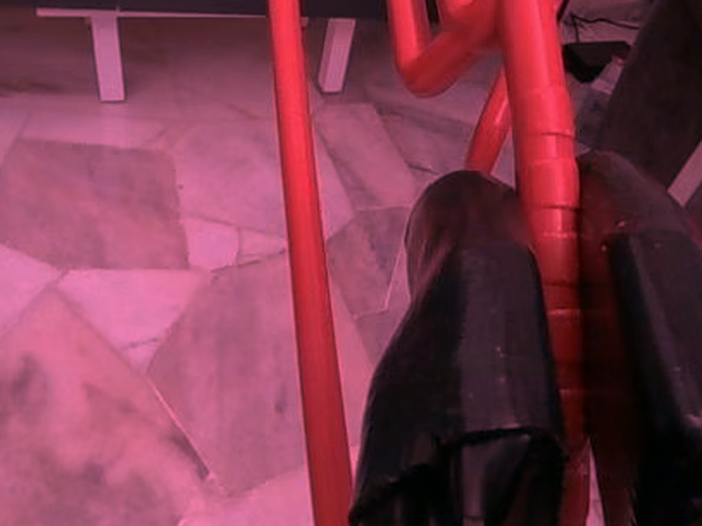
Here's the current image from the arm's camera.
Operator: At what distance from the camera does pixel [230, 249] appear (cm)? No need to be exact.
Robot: 102
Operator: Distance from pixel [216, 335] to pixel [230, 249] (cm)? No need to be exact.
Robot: 15
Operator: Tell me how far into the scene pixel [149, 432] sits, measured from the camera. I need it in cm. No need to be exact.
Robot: 82
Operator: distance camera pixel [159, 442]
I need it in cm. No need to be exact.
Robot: 81
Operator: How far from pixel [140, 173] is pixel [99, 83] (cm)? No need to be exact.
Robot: 19
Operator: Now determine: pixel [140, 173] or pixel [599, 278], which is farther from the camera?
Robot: pixel [140, 173]
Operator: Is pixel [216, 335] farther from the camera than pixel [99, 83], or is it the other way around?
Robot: pixel [99, 83]
